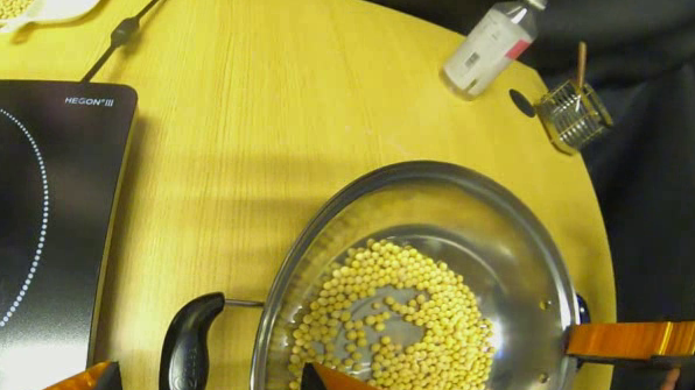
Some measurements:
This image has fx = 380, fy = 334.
**Compute the depth of the beans at (395, 332) in camera coordinates. Answer in centimetres.**
24.9

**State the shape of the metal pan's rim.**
The rim of the pan is round.

**The bottle at (492, 44) from the pot at (518, 256), distance (centimetres)?**
24.1

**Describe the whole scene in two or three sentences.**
A shiny metal pan holding many small yellow beans sits on a yellow wood-grain table. A black cooktop is on the left, and a clear bottle with a pale label and a small wire basket stand near the far edge. Dark fabric hangs behind the table.

**The yellow wooden table at (226, 93) and the bottle at (492, 44): which is further from the camera?**
bottle

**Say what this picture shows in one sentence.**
The picture shows a tabletop cooking setup seen from above, with yellow beans in a metal pan beside a black cooktop.

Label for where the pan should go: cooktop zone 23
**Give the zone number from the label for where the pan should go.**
The pan should go to zone 23.

